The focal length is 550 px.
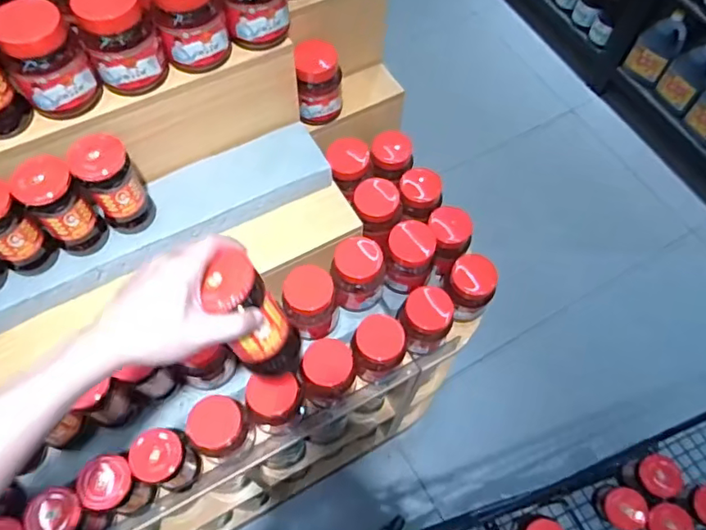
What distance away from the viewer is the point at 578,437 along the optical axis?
4.956 feet

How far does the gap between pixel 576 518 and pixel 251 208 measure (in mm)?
838

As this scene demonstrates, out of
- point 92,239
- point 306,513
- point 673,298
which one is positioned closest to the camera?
point 92,239

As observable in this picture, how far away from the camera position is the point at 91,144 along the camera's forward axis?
66.9cm

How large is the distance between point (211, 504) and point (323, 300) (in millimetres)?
539

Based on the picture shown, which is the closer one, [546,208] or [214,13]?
[214,13]

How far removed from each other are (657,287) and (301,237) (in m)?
1.398

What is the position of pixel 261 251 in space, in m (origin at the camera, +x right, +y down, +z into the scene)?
(-0.139, -0.020, 0.841)

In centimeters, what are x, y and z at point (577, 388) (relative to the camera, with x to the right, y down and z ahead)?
(64.9, 35.7, 159.9)

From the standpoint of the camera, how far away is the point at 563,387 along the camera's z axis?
5.298ft

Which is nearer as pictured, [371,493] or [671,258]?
[371,493]

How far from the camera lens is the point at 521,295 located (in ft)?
6.152

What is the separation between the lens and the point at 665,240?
1860mm

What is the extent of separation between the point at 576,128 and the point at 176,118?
5.752 feet

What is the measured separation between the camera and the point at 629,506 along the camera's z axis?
90.1cm

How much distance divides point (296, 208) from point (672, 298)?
1417mm

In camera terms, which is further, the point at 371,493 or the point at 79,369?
the point at 371,493

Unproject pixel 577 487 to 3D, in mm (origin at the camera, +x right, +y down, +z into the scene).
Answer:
(438, 434, 1080)

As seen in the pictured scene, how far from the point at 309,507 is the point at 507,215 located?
4.287ft

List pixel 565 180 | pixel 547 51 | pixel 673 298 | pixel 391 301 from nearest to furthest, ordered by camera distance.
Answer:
pixel 391 301
pixel 673 298
pixel 565 180
pixel 547 51

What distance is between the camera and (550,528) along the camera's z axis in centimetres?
91.7

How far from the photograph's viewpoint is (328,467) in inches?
57.20

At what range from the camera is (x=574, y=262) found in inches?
74.60
